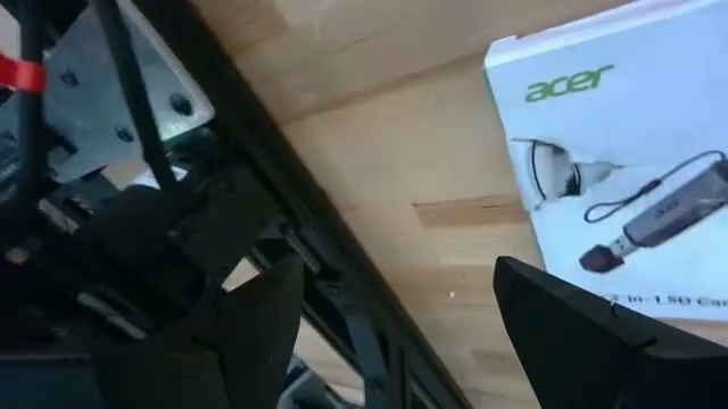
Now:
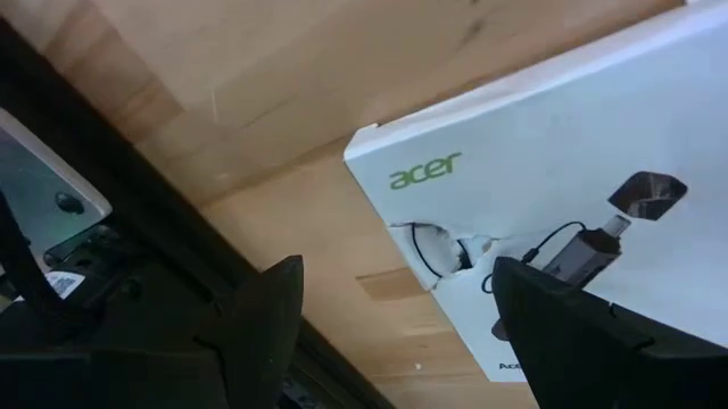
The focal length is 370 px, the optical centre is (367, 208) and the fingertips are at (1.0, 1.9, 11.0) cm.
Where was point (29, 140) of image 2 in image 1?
[157, 42]
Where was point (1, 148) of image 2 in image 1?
[137, 45]
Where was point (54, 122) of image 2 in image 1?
[173, 28]
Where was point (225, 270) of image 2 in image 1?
[297, 185]
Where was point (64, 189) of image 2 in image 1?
[179, 90]
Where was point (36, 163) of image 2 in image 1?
[161, 63]
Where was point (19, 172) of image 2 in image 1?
[145, 70]
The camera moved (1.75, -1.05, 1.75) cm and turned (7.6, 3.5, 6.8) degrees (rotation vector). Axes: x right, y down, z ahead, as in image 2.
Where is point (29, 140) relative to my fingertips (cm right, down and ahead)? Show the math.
Match in image 1: (157, 42)
Lens distortion: small
Without the rotation = (157, 42) rotated by (-7.6, -3.5, -6.8) degrees = (121, 119)
Shift in x = 121 - 29 = 92 px
Pixels from centre = 121 - 367 = -246 px
Depth = (focal length × move right - pixels from centre × move ahead) / shift = (370 × 1.75 - (-246) × 1.75) / 92 = (647.5 - (-430.5)) / 92 = 1078 / 92 = 11.7 cm
Right of the camera ≈ -10.9 cm
Down from the camera ≈ -2.2 cm
Offset = (right, down, depth) - fingertips = (-10.9, -2.2, 11.7) - (1.0, 1.9, 11.0) = (-11.9, -4.1, 0.7) cm
Would the fingertips close on that exact spot? no
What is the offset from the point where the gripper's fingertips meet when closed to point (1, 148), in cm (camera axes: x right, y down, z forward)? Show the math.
Match in image 1: (137, 45)
Lens distortion: small
Without the rotation = (137, 45) rotated by (-7.6, -3.5, -6.8) degrees = (100, 124)
Shift in x = 100 - 1 = 99 px
Pixels from centre = 100 - 367 = -267 px
Depth = (focal length × move right - pixels from centre × move ahead) / shift = (370 × 1.75 - (-267) × 1.75) / 99 = (647.5 - (-467.25)) / 99 = 1114.75 / 99 = 11.3 cm
Right of the camera = (x - centre x) × depth / focal length = (1 - 367) × 11.3 / 370 = -11.2 cm
Down from the camera = (y - centre y) × depth / focal length = (148 - 208) × 11.3 / 370 = -1.8 cm
Offset = (right, down, depth) - fingertips = (-11.2, -1.8, 11.3) - (1.0, 1.9, 11.0) = (-12.2, -3.7, 0.3) cm
Would the fingertips close on that exact spot? no
